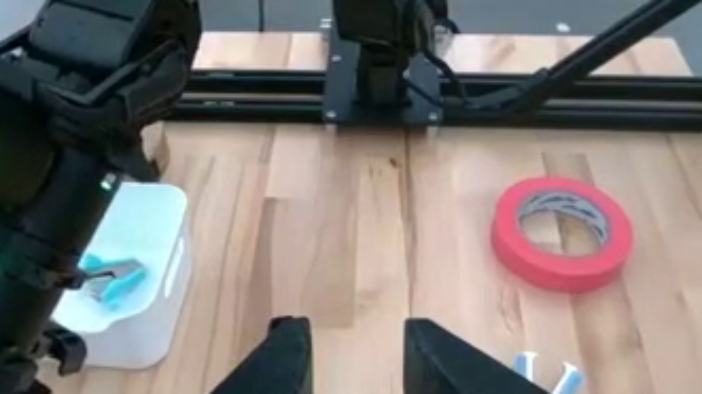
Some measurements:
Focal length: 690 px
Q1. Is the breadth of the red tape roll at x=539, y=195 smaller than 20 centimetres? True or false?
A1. true

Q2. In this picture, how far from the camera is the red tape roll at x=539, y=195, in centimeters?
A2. 64

